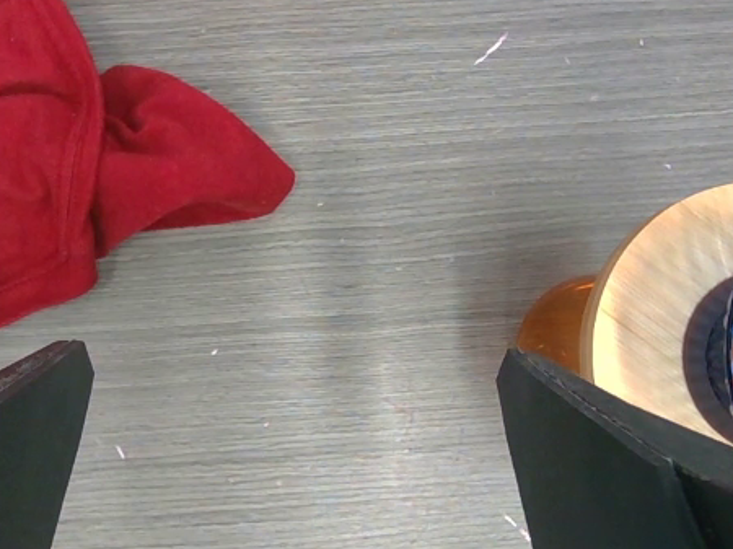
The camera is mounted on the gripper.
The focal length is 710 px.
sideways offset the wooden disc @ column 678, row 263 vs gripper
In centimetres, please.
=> 12.6 centimetres right
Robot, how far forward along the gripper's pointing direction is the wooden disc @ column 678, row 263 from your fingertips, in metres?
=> Approximately 0.069 metres
